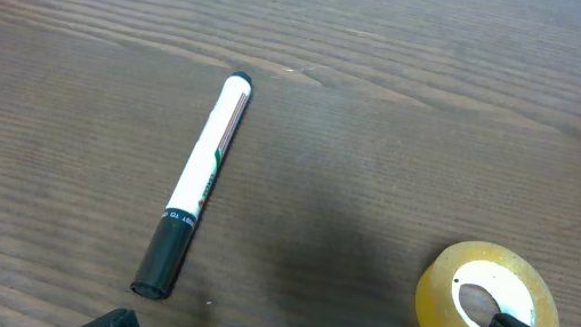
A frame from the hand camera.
Operator: Depth to the marker, please.
A. 183 millimeters B. 90 millimeters
Robot: A
Operator: Jaw opening for the marker?
A. 16 millimeters B. 36 millimeters
Robot: A
